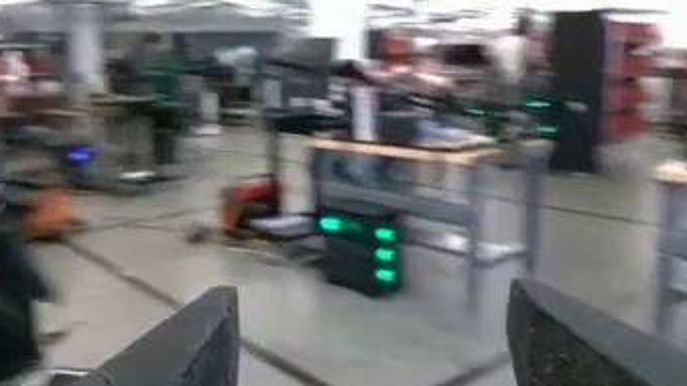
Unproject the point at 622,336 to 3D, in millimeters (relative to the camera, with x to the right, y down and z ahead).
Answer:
(35, 18, 86)

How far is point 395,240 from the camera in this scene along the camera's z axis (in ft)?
12.405

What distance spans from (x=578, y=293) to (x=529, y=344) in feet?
12.780

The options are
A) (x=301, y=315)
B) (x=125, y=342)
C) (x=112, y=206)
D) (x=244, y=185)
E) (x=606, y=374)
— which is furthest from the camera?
(x=112, y=206)

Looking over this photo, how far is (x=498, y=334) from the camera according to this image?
3.326m

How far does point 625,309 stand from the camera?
3518 mm

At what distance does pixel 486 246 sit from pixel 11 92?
3.826 m

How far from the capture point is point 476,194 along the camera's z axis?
11.740 ft

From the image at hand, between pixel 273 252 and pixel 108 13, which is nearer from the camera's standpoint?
pixel 273 252

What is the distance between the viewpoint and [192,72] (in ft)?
18.071

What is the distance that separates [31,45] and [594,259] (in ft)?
14.569

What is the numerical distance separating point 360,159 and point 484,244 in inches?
35.24

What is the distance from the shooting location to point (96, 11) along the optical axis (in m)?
5.251

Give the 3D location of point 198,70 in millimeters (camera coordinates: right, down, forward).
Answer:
(-1230, -1033, 5511)

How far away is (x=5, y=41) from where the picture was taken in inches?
196.64

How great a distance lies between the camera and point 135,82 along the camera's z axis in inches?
213.79

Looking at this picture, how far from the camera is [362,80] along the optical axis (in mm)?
4040

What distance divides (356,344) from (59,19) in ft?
12.142

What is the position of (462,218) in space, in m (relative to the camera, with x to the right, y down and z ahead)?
(0.628, 0.137, 3.591)

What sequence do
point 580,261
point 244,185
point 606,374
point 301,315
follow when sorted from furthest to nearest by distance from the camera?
point 244,185 > point 580,261 > point 301,315 > point 606,374

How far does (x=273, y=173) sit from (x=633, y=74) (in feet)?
9.964

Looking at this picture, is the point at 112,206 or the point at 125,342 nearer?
the point at 125,342

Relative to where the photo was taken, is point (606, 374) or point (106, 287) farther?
point (106, 287)
